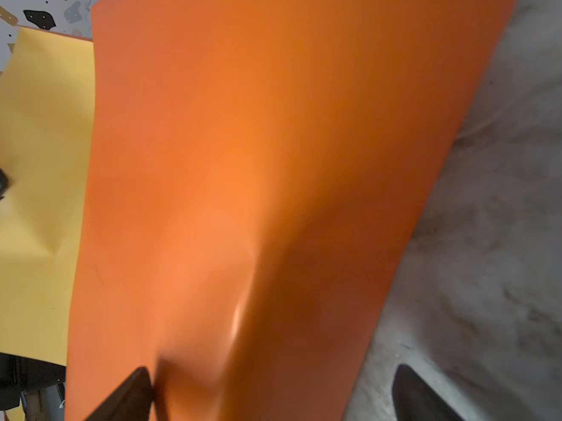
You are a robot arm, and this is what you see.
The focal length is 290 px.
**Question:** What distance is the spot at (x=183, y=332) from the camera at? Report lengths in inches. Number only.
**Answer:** 3.1

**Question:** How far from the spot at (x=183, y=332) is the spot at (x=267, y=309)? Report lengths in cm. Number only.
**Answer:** 2.9

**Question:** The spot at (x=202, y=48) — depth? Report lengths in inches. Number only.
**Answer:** 3.0

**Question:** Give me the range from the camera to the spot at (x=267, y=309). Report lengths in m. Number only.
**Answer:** 0.067

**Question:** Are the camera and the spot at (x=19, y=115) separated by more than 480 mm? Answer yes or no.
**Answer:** no

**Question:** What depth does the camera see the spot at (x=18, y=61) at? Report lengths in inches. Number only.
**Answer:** 8.3

